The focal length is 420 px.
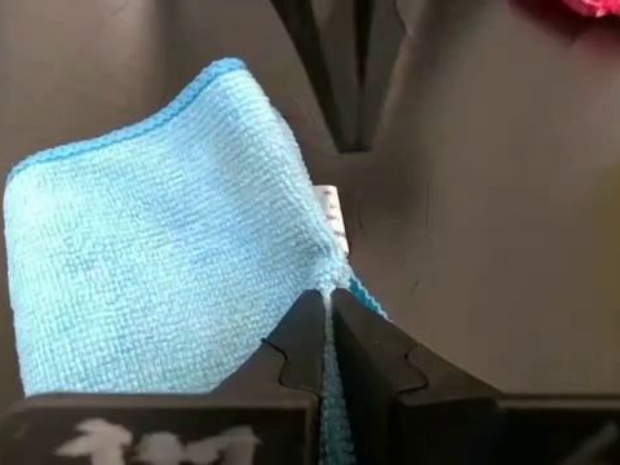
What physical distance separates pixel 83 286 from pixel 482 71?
0.22 metres

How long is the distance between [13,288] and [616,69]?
1.028ft

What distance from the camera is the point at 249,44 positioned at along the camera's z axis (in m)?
0.21

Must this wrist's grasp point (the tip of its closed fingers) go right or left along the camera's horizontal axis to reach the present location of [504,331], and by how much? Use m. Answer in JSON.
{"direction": "right", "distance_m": 0.063}

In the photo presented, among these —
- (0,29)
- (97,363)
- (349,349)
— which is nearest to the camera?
(349,349)

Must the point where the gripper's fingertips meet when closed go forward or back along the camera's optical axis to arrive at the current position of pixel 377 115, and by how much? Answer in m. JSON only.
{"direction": "forward", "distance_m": 0.025}

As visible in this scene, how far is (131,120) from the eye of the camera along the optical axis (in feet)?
0.57

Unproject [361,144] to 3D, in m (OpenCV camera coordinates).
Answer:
(0.016, -0.028, 0.134)

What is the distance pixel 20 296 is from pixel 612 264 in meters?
0.21

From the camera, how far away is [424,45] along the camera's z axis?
235mm

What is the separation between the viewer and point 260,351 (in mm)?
71

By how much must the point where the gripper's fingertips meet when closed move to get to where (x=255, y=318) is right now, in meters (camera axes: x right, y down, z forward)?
(-0.019, 0.006, 0.011)

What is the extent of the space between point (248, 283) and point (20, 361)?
6.7 centimetres

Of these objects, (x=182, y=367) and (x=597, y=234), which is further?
(x=597, y=234)

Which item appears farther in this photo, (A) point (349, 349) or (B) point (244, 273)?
(B) point (244, 273)

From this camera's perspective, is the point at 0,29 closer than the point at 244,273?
No

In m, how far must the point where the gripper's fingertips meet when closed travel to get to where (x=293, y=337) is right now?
0.03

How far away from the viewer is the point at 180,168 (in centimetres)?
13.8

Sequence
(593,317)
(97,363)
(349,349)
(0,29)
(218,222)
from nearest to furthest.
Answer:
(349,349) → (97,363) → (218,222) → (593,317) → (0,29)

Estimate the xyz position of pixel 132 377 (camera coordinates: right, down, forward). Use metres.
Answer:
(-0.048, 0.039, 0.109)

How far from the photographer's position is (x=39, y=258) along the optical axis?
11.9cm

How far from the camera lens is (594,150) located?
0.21 m

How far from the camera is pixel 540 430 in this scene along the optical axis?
0.121 ft

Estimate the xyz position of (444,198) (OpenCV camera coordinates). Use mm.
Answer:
(55, -14, 177)

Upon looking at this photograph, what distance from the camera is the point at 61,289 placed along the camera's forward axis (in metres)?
0.12

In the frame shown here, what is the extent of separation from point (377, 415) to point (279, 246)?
2.62 inches

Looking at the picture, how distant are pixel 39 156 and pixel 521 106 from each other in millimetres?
217
